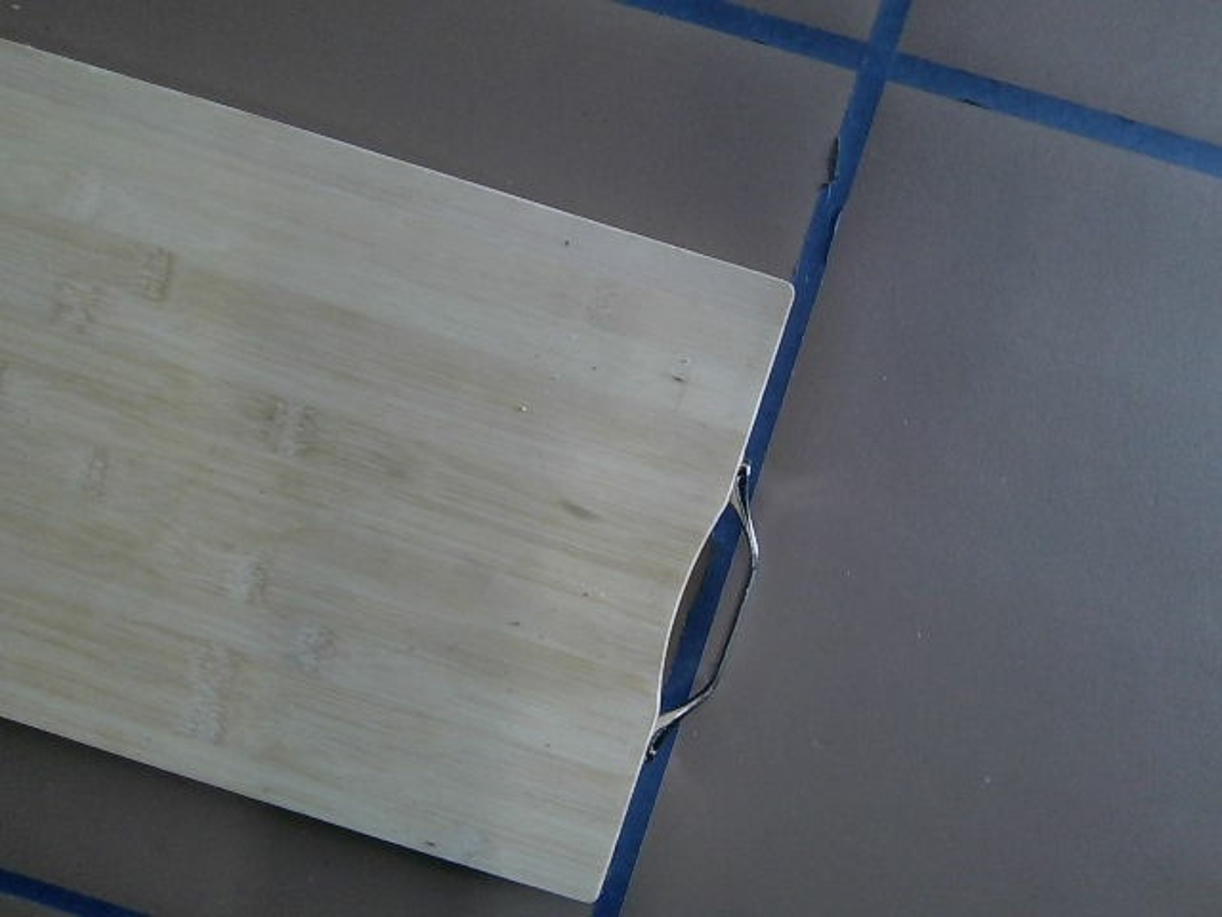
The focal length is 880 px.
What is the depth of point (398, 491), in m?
0.321
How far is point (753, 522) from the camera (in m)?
0.329
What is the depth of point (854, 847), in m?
0.338
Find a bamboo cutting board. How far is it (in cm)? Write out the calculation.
Position in the image: (375, 434)
Opposite edges: (205, 780), (398, 162)
Size in the image = sqrt((398 - 205)^2 + (780 - 162)^2) = 647 px
True size: about 24.0 cm
Depth = focal length * true size / size in the image = 880 * 24.0 / 647 = 32.6 cm
